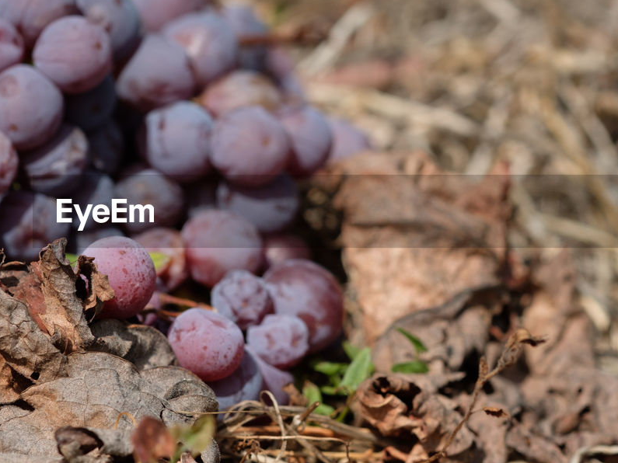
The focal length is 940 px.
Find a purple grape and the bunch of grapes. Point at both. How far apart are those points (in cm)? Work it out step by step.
Purple grape: pixel (309, 298), depth ≈ 20.4 cm
Bunch of grapes: pixel (15, 151), depth ≈ 19.8 cm
Offset in the image plane ≈ 7.0 cm
Depth offset = 20.4 − 19.8 = 0.6 cm
Total distance = √(offset in the image plane² + depth offset²) = √(7.0² + 0.6²) = 7.0 cm
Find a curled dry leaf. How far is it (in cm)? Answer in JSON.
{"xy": [54, 372], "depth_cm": 16.9}
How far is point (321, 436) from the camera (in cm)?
19.9
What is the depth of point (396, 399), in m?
0.191
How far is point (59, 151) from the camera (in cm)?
20.0
